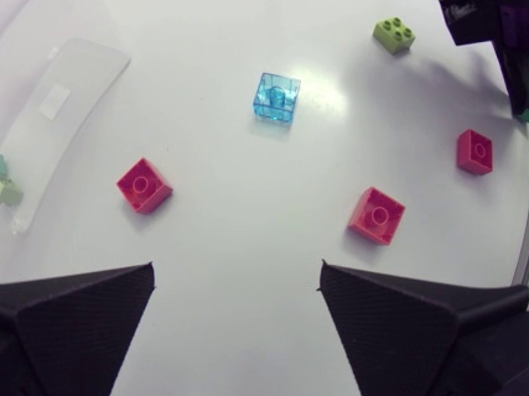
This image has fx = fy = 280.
[request] Before I do anything, I need to know how wide the red square brick is. [cm] No need to be exact.
[reply] 4 centimetres
